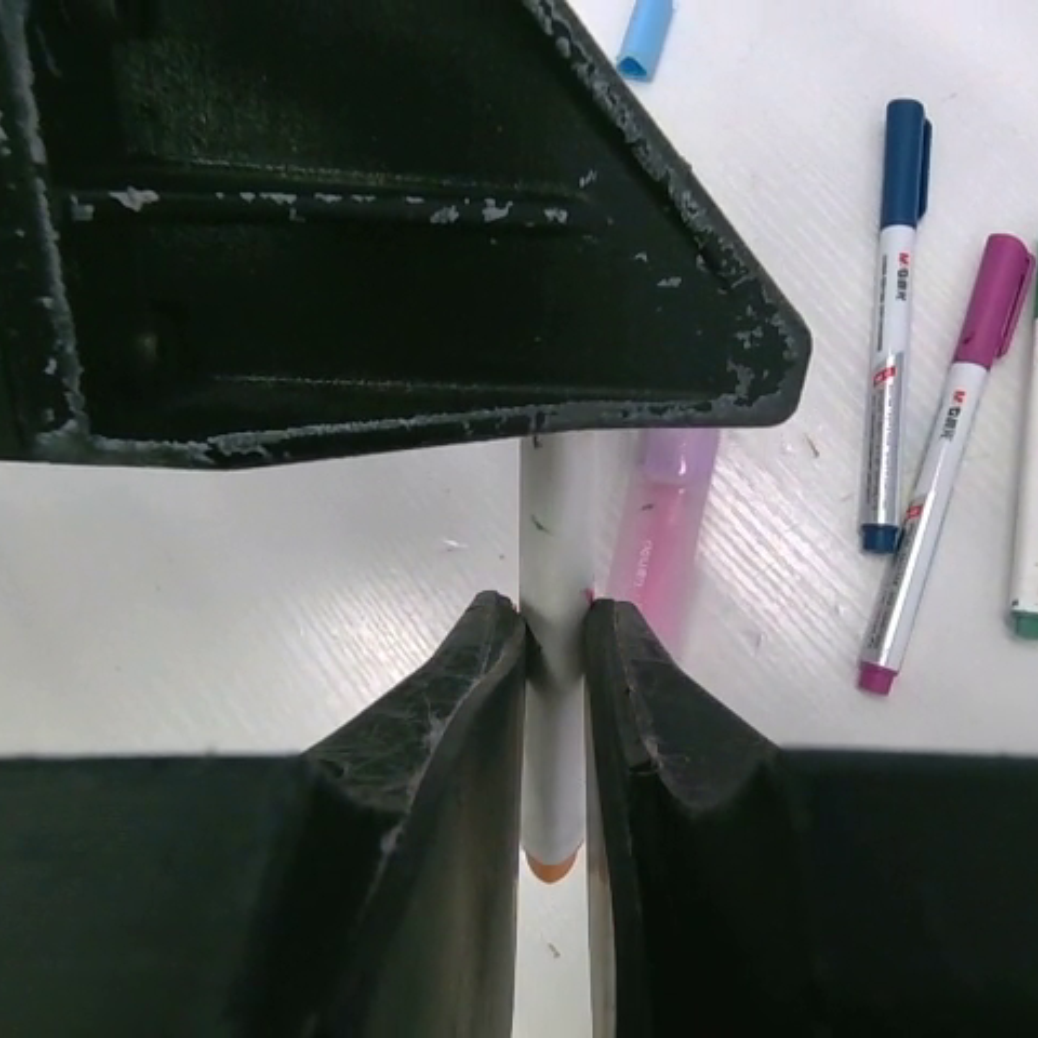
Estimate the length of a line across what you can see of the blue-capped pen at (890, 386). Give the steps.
Actual size ≈ 14.0 cm
Edges: (880, 552), (910, 99)
Size in pixels = √((910 - 880)² + (552 - 99)²) = 454 px
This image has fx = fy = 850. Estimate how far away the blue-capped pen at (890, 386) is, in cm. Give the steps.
Depth = focal length × actual size / size in pixels = 850 × 14.0 / 454 = 26.2 cm
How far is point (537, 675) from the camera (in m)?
0.138
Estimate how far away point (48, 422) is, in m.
0.075
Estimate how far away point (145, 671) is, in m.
0.283
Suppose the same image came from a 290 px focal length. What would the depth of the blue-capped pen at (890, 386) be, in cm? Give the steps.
Depth = focal length × actual size / size in pixels = 290 × 14.0 / 454 = 8.9 cm
